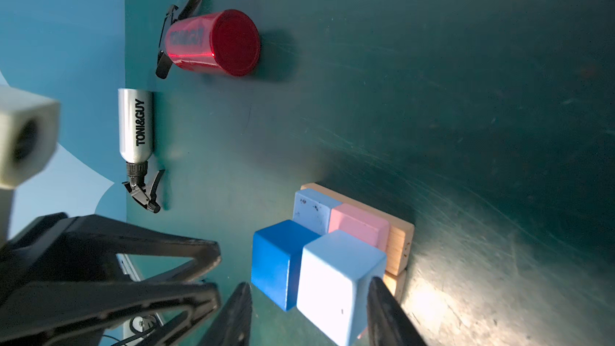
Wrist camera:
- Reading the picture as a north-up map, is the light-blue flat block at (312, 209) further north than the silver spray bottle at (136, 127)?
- No
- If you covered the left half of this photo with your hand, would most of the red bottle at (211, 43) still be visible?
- No
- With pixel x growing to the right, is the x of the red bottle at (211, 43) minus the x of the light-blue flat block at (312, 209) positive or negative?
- Negative
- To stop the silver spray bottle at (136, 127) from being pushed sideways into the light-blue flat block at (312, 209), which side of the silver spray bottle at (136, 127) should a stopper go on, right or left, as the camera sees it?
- Right
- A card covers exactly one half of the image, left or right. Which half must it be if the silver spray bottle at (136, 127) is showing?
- Right
